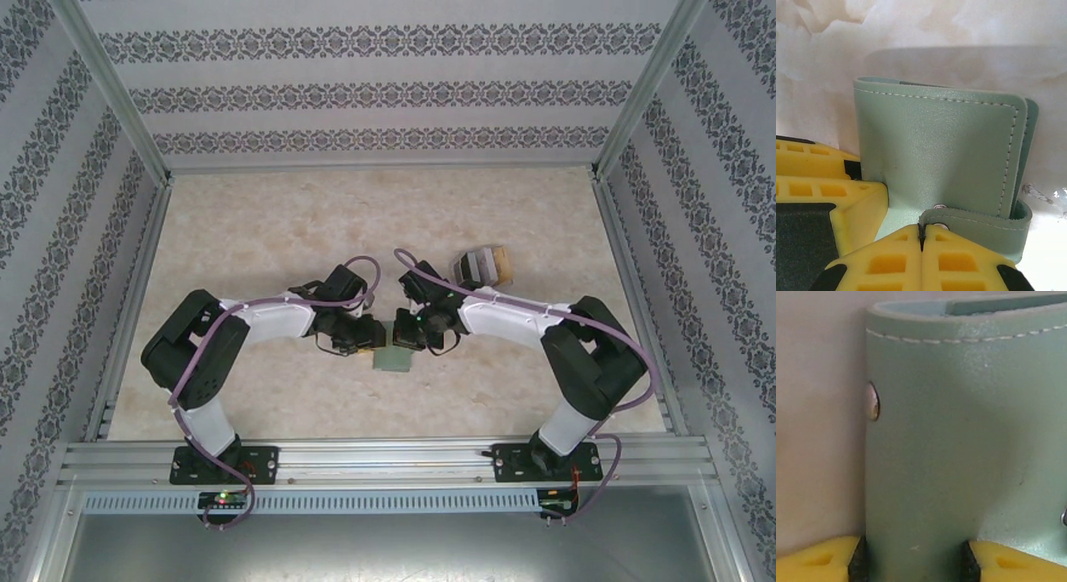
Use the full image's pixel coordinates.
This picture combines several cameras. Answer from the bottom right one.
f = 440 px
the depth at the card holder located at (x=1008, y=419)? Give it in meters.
Estimated at 0.080 m.
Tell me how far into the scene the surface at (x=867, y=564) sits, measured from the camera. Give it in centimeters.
The camera is 9.2 cm from the surface at (x=867, y=564).
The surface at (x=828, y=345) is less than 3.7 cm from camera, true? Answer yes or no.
No
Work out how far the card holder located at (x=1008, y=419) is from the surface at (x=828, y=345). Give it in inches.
About 1.4 in, straight-line.
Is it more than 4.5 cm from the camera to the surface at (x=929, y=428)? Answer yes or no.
Yes
